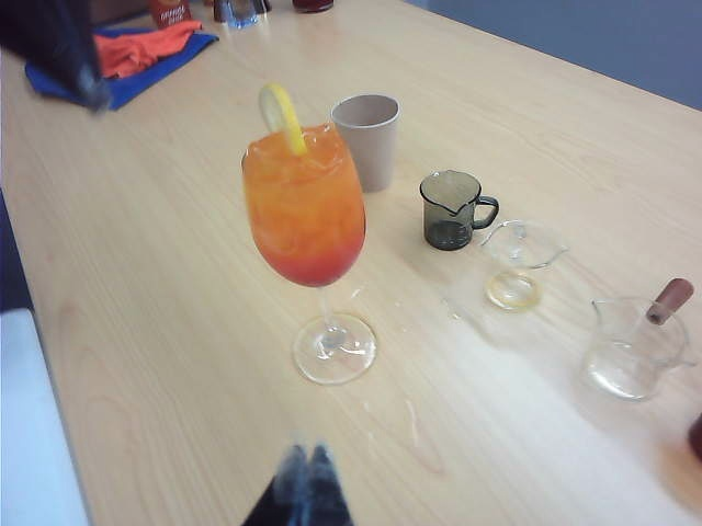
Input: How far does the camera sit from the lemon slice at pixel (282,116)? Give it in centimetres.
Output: 29.7 centimetres.
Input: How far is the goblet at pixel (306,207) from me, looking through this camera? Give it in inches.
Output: 11.4 inches.
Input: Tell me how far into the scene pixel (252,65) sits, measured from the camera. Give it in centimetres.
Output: 88.6 centimetres.
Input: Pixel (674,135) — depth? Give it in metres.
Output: 0.619 metres.
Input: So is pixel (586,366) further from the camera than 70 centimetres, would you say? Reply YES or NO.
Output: NO.
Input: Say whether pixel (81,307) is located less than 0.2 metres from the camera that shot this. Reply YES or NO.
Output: NO.
